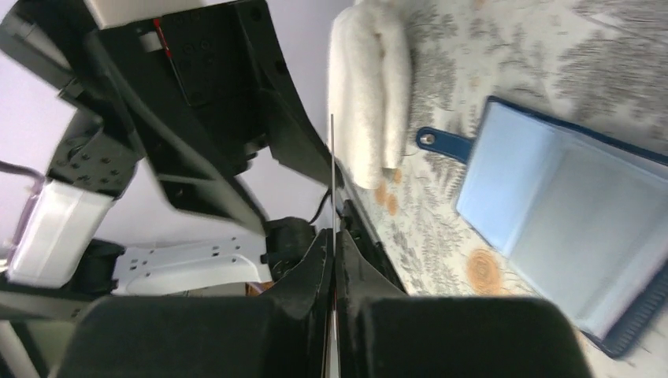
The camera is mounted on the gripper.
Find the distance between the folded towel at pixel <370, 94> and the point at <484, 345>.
About 37.6 cm
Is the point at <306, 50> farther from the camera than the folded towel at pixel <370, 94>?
Yes
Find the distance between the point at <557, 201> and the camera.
About 20.6 cm
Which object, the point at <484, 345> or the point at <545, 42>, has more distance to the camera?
The point at <545, 42>
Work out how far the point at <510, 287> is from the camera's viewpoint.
About 25.0 cm
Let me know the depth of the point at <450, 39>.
About 31.5 cm
